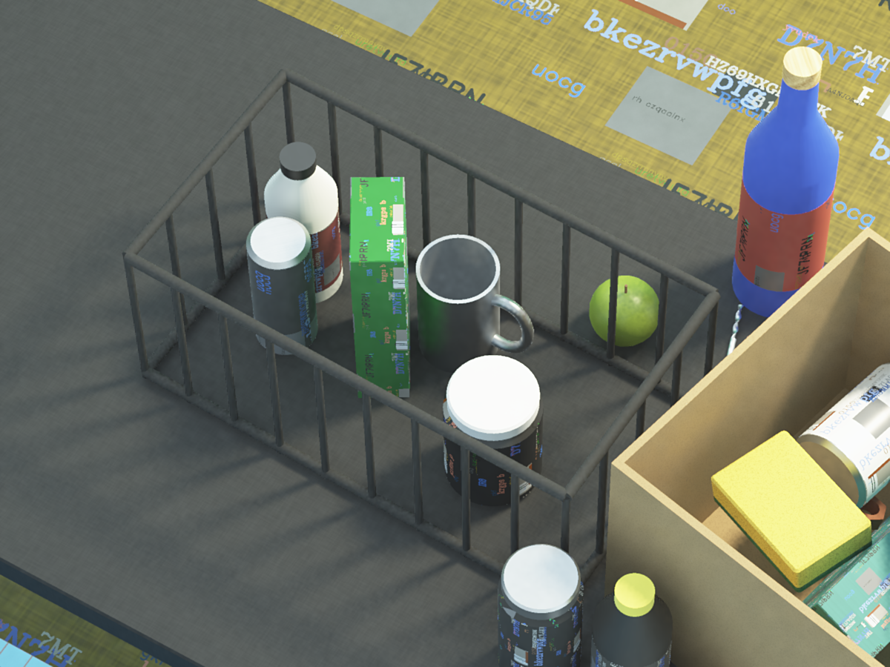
**Question:** Check whether the distance from the camera to the sponge @ (791, 511) is below 19 ft.
A. No
B. Yes
**Answer:** B.

**Question:** Determine whether the surface at (788, 473) is located at a distance greater than 4 ft from the camera.
A. Yes
B. No
**Answer:** A.

**Question:** How long would a straight line from the box @ (380, 282) to the sponge @ (791, 511) be?
A. 1.2 ft
B. 0.6 ft
**Answer:** A.

**Question:** How far off is the surface at (131, 190) from whoever took this picture?
A. 9.6 ft
B. 4.3 ft
C. 6.4 ft
D. 14.3 ft
**Answer:** A.

**Question:** Tell me how far into the scene the box @ (380, 282) sits, measured from the camera.
A. 5.1 ft
B. 2.9 ft
C. 8.7 ft
**Answer:** C.

